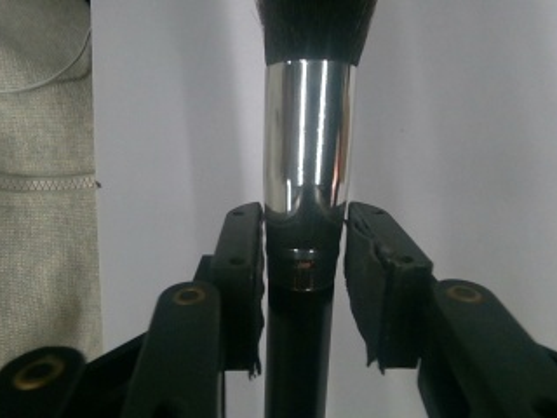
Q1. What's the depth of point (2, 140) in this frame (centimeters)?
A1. Point (2, 140) sits about 20.2 cm away.

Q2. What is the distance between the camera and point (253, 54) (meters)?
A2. 0.180 m, roughly.

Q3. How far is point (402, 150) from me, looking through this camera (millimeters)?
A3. Roughly 169 mm from the viewpoint.

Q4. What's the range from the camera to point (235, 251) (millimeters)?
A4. Its depth is about 81 mm.

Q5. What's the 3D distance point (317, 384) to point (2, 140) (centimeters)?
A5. Somewhere around 20.9 cm.

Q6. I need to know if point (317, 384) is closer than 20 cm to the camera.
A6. Yes

